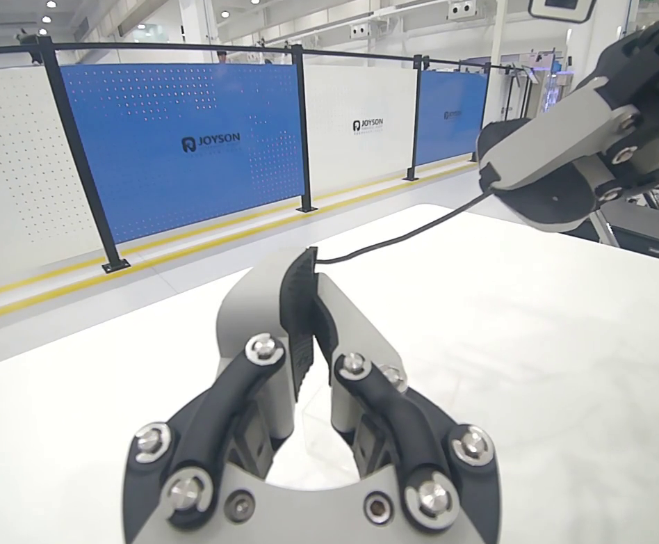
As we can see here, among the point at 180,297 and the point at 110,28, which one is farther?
the point at 110,28

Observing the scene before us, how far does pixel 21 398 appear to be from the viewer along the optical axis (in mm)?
279

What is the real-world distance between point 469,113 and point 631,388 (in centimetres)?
409.3

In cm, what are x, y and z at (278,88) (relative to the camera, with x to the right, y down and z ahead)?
(-35.7, -129.1, 230.4)

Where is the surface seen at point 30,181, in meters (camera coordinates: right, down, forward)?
(-1.508, -0.461, 1.521)

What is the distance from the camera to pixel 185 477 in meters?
0.060

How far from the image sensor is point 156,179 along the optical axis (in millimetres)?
1966

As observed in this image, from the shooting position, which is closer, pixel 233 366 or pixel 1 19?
pixel 233 366

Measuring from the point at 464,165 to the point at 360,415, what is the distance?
4.391 meters

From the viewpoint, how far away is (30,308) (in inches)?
59.48

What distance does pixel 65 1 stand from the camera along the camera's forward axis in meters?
4.592

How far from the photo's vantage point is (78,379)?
0.991 feet

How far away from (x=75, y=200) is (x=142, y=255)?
1.617ft

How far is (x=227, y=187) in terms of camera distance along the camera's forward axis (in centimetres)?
231.1

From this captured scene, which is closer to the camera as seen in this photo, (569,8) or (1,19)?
(569,8)

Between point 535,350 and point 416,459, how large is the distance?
0.334 metres

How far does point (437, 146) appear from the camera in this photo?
11.889 feet

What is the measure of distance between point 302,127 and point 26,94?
1.695 meters

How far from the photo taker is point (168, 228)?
2120 mm

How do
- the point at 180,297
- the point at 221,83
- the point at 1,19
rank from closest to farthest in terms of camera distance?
the point at 180,297 → the point at 221,83 → the point at 1,19

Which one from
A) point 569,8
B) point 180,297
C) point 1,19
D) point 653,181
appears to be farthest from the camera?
point 1,19

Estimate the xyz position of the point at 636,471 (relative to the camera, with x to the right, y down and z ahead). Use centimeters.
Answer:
(21.5, 13.9, 22.5)

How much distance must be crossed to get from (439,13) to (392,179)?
126.96 inches
